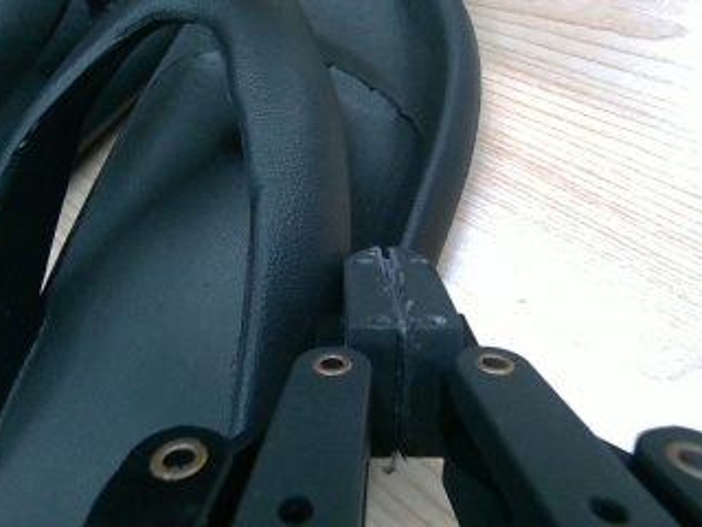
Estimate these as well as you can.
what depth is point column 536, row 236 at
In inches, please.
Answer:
Around 5.6in
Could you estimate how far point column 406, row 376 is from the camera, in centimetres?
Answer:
Around 7.8cm
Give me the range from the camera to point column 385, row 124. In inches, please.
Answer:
Around 6.4in
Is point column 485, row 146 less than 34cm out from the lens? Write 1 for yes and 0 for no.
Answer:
1
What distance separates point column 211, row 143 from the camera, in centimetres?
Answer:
Around 17.2cm
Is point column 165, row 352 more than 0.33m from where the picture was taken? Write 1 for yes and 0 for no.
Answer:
0
